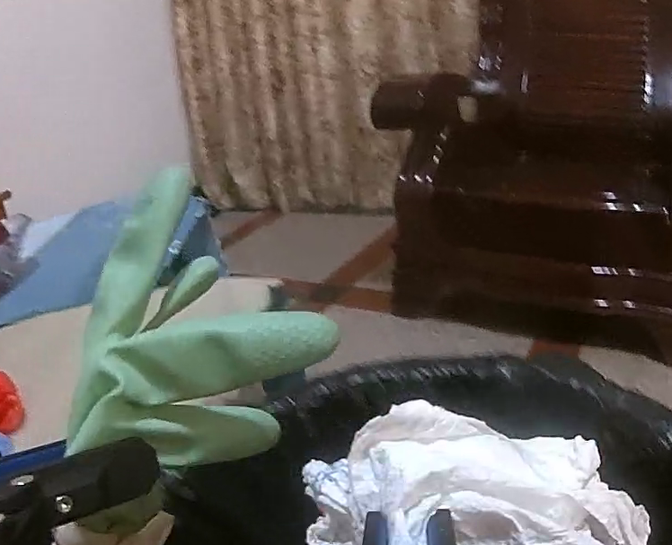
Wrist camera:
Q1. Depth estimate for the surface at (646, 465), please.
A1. Approximately 0.25 metres.

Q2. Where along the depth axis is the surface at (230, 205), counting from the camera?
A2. Roughly 2.77 metres.

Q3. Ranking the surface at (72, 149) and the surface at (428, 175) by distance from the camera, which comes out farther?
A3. Probably the surface at (72, 149).

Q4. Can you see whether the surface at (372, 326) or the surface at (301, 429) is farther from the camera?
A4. I think the surface at (372, 326).

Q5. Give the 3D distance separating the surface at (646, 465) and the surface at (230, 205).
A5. ~2.66 metres

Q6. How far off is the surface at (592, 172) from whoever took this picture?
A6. 1.34 metres, roughly.

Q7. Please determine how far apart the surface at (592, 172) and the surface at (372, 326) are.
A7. Looks like 0.72 metres.

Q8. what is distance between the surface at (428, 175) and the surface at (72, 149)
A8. It comes to 1.62 metres.

